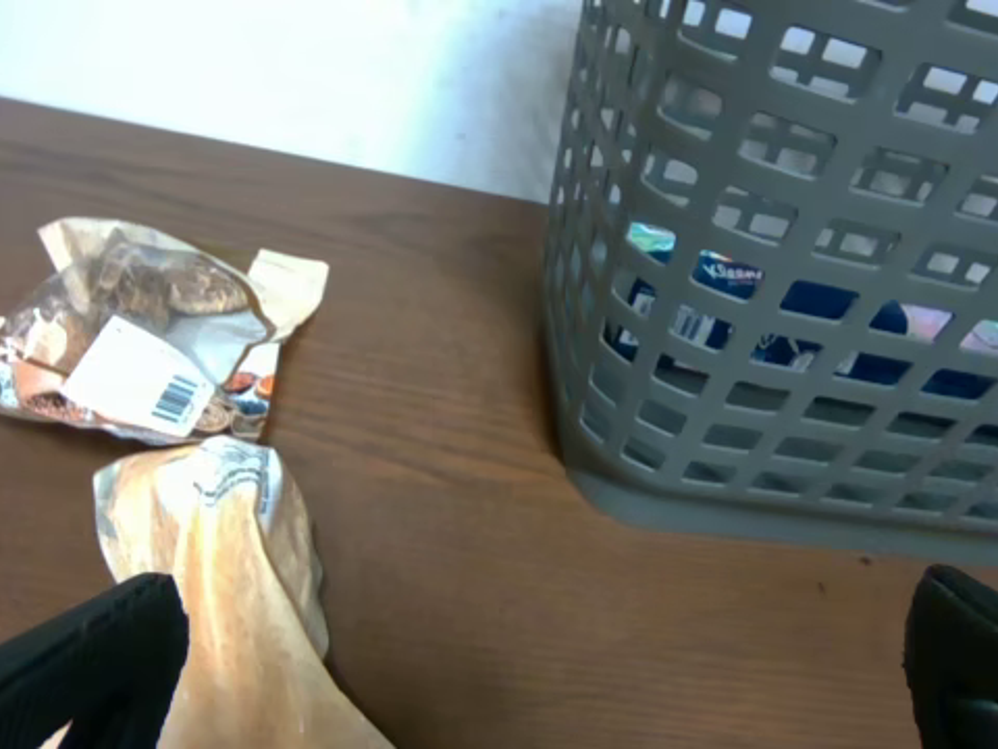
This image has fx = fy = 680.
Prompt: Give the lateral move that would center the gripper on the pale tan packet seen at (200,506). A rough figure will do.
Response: Around 4 inches to the left.

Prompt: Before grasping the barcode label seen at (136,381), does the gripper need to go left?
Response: Yes

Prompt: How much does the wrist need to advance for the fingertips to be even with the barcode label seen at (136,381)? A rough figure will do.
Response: Around 7 inches to go.

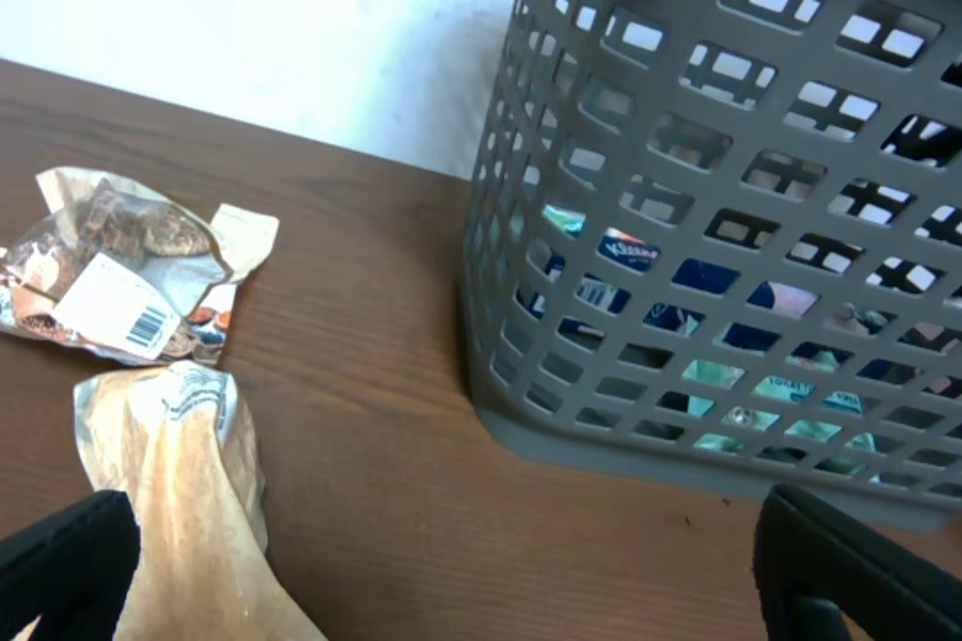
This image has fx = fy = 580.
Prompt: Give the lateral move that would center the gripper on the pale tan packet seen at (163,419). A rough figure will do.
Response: Around 4 inches to the left.

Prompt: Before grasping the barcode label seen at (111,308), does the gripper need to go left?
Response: Yes

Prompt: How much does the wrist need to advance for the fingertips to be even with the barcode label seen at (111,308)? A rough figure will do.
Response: Around 7 inches to go.

